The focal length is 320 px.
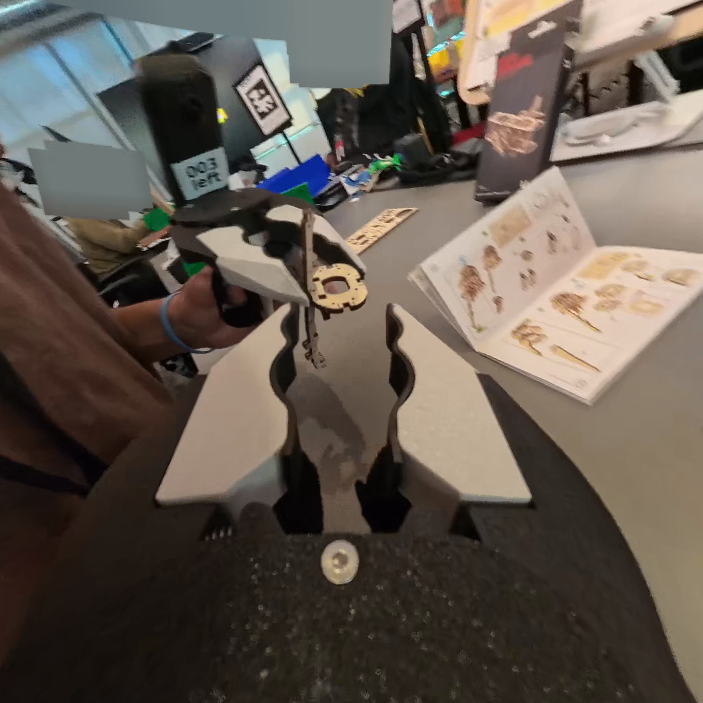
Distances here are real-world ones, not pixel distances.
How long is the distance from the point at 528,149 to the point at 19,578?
1.970 feet

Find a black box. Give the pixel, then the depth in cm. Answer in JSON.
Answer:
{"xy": [523, 122], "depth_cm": 40.6}

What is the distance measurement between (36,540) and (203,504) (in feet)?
0.687

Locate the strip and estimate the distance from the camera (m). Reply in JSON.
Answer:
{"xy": [309, 288], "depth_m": 0.158}

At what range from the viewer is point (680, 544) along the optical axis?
5.84 inches

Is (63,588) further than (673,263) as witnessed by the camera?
No

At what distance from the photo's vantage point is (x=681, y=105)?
0.439 m

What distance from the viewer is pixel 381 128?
142.6 centimetres

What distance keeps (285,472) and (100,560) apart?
0.034 m

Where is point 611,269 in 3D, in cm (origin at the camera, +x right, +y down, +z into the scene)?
(22.0, -7.1, 27.6)

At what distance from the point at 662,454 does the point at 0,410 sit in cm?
37.9

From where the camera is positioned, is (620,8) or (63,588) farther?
(620,8)

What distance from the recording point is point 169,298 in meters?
0.309

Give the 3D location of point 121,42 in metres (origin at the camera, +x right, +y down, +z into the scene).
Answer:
(-2.800, -3.758, 3.701)

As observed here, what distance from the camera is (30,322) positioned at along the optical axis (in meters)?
0.216

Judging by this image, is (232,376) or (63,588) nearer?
(63,588)

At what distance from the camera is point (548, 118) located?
382 mm

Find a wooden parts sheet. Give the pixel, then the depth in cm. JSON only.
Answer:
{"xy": [381, 223], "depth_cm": 61.2}

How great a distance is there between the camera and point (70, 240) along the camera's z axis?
2312 mm

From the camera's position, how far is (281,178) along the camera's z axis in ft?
3.033

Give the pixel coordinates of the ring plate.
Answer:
[338,288]
